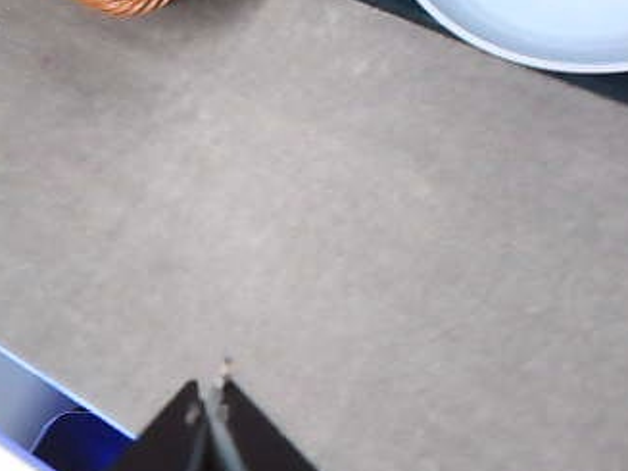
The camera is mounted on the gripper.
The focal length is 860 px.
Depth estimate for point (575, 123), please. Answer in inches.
Approximately 16.3in.
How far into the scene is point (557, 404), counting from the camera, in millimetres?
Roughly 384mm.
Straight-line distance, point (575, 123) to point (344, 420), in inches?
The distance is about 6.7in.
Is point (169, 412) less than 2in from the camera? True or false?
false
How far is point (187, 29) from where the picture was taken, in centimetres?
Estimated at 46.0cm.
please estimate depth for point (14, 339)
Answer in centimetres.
43.1cm or so.
